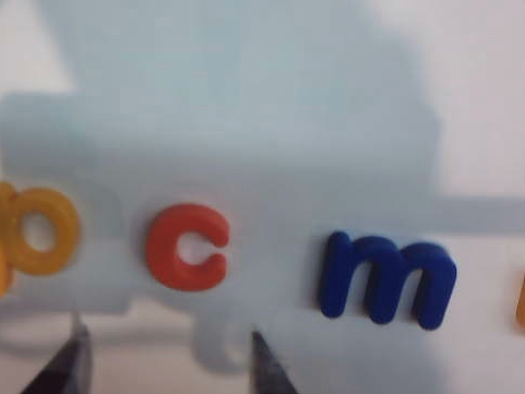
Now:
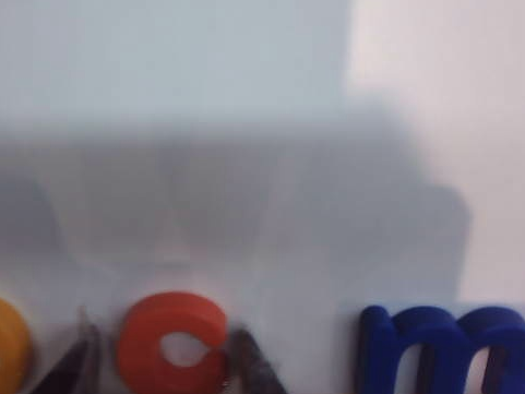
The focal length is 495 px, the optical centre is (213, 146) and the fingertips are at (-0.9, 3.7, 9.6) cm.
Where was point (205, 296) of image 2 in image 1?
[216, 209]
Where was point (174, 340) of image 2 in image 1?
[189, 237]
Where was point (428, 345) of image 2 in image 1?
[376, 264]
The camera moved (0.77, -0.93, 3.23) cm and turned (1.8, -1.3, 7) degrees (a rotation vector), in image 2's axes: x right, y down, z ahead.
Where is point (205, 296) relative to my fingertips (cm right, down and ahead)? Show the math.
Same point in image 1: (216, 209)
Lens distortion: small
With the camera's turn undone = (216, 209) rotated by (-1.8, 1.3, -7) degrees = (236, 223)
Parallax in y = 223 − 296 = -73 px
Pixels from centre = 223 − 146 = 77 px
Depth = (focal length × move down − pixels from centre × move ahead) ÷ parallax = (495 × (-0.93) − 77 × 3.23) ÷ (-73) = (-460.35 − 248.71) ÷ (-73) = -709.06 ÷ (-73) = 9.7 cm
Right of the camera = (x − centre x) × depth ÷ focal length = (205 − 213) × 9.7 ÷ 495 = -0.2 cm
Down from the camera = (y − centre y) × depth ÷ focal length = (296 − 146) × 9.7 ÷ 495 = 2.9 cm
From the fingertips = (right, down, depth) − fingertips = (-0.2, 2.9, 9.7) − (-0.9, 3.7, 9.6) = (0.7, -0.8, 0.1) cm
Between the fingers? maybe
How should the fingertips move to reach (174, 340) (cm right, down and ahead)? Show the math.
Same point in image 1: (189, 237)
Lens distortion: small
With the camera's turn undone = (189, 237) rotated by (-1.8, 1.3, -7) degrees = (212, 255)
Parallax in y = 255 − 340 = -85 px
Pixels from centre = 255 − 146 = 109 px
Depth = (focal length × move down − pixels from centre × move ahead) ÷ parallax = (495 × (-0.93) − 109 × 3.23) ÷ (-85) = (-460.35 − 352.07) ÷ (-85) = -812.42 ÷ (-85) = 9.6 cm
Right of the camera = (x − centre x) × depth ÷ focal length = (174 − 213) × 9.6 ÷ 495 = -0.8 cm
Down from the camera = (y − centre y) × depth ÷ focal length = (340 − 146) × 9.6 ÷ 495 = 3.8 cm
From the fingertips = (right, down, depth) − fingertips = (-0.8, 3.8, 9.6) − (-0.9, 3.7, 9.6) = (0.1, 0.1, 0.0) cm
Between the fingers? yes
